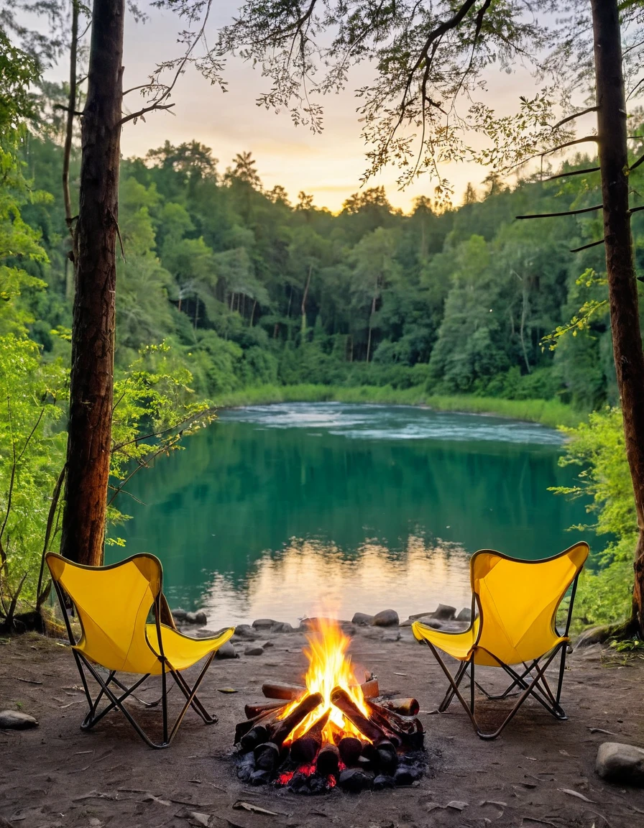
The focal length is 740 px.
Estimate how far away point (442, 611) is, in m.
6.68
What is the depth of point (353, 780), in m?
2.11
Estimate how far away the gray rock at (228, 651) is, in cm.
441.0
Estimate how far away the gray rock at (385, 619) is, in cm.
617.0
